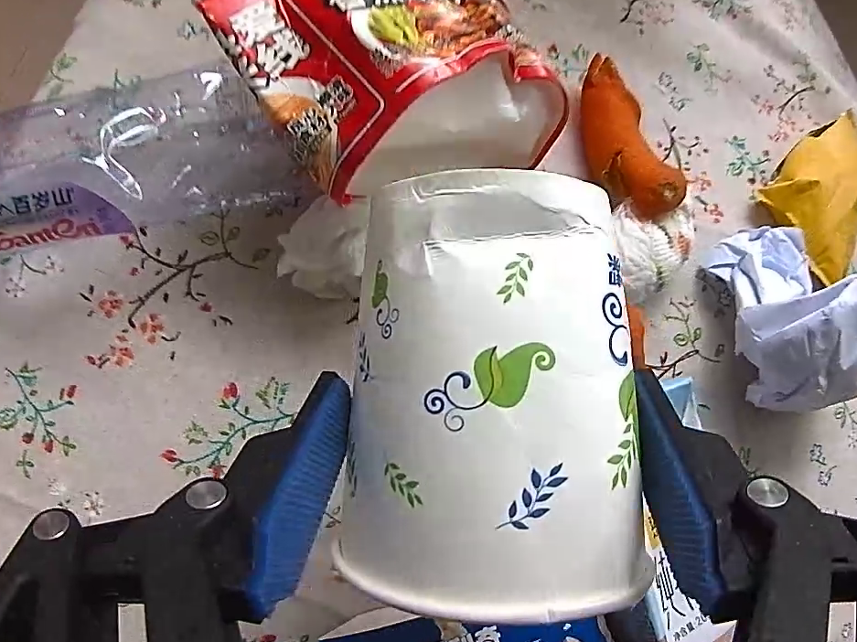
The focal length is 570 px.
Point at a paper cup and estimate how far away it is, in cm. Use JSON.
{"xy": [496, 466], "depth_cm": 8.7}
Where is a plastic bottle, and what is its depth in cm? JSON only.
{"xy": [186, 144], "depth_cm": 17.1}
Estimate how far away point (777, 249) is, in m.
0.25
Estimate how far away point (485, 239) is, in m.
0.10
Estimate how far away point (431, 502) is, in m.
0.09
